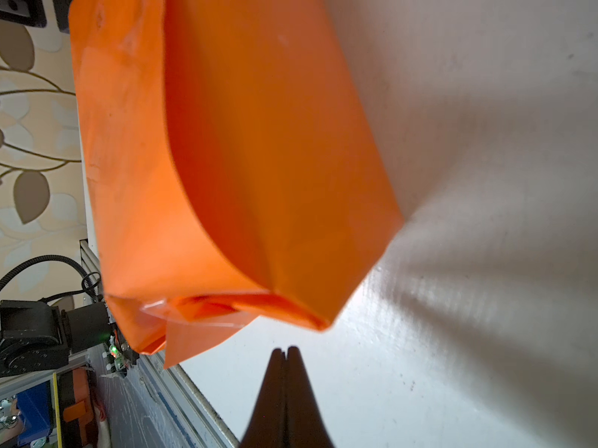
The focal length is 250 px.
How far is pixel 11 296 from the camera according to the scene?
53.9 cm

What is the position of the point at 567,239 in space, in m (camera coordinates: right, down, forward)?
(0.080, 0.004, 0.080)

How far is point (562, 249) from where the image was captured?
0.08 metres

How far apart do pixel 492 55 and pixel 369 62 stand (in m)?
0.04

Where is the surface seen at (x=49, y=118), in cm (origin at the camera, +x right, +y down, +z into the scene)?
(-55.8, -22.0, 52.3)

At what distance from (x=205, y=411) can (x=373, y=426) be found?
0.635 ft

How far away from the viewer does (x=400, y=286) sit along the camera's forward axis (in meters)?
0.11

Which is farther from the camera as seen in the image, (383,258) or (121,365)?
(121,365)

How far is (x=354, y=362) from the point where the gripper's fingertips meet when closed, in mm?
55

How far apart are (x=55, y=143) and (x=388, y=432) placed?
0.78 meters

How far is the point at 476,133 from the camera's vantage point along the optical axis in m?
0.09

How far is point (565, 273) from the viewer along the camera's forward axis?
0.267 feet

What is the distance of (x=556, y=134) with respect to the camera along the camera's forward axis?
0.253 feet

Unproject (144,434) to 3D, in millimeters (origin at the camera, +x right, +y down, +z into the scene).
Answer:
(-242, 308, 385)

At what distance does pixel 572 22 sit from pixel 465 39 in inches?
0.97

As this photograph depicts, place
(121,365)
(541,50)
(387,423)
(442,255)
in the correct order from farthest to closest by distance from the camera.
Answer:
(121,365) > (387,423) > (442,255) > (541,50)

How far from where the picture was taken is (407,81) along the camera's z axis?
0.325 ft

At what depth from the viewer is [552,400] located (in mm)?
88

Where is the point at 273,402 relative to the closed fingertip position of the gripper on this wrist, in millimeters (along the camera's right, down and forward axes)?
(-1, -5, -29)

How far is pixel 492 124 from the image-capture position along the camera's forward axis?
0.09 m

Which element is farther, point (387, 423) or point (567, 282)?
point (387, 423)

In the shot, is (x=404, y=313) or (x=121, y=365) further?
(x=121, y=365)

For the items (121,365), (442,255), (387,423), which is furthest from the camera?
(121,365)

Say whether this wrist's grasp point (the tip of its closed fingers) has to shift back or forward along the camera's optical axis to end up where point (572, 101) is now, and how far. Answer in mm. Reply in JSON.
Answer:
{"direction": "back", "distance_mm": 21}

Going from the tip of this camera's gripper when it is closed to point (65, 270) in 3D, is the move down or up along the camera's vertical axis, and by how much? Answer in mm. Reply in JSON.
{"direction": "down", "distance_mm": 63}

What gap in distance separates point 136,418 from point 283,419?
0.51 meters

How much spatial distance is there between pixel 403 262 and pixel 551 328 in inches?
1.85
